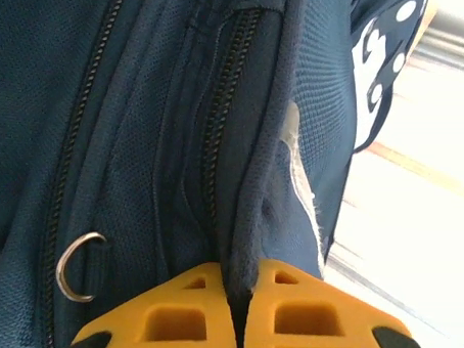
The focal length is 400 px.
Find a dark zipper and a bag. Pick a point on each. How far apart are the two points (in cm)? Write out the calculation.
Dark zipper: pixel (245, 26), depth ≈ 8.6 cm
Bag: pixel (152, 76), depth ≈ 9.4 cm
Gap in the image plane ≈ 2.4 cm
Depth gap = 9.4 - 8.6 = 0.8 cm
Distance = √(gap in the image plane² + depth gap²) = √(2.4² + 0.8²) = 2.5 cm
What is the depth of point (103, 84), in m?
0.10
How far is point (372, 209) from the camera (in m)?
0.72
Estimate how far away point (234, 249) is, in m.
0.08
